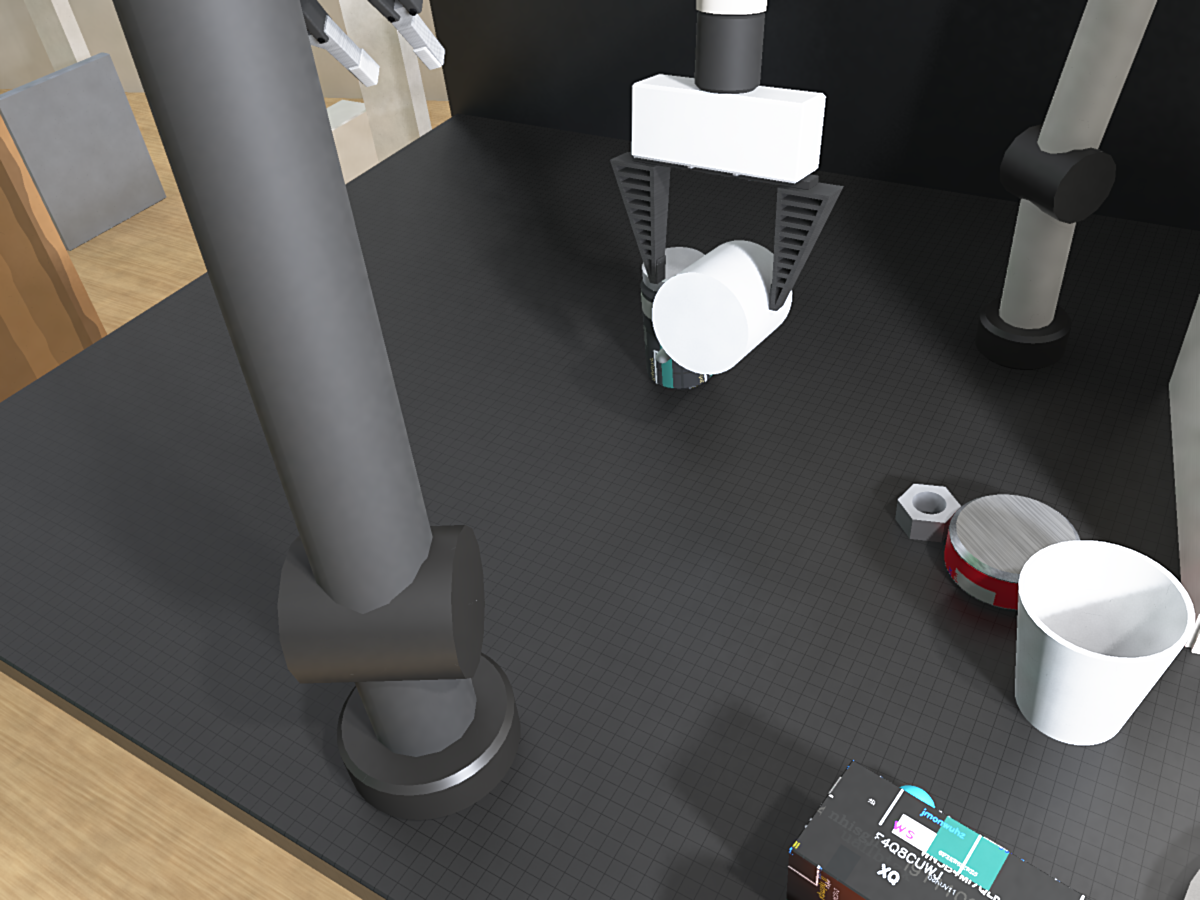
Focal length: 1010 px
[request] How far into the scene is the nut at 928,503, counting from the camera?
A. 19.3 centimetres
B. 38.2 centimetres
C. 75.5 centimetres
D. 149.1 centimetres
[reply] C
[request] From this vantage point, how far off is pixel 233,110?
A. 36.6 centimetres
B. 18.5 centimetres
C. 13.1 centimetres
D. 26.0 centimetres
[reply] A
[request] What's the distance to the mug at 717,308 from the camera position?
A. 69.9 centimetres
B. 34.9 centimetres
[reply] A
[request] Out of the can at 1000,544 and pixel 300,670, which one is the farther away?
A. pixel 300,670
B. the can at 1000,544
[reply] B
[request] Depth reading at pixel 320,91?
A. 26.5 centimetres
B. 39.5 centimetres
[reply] B
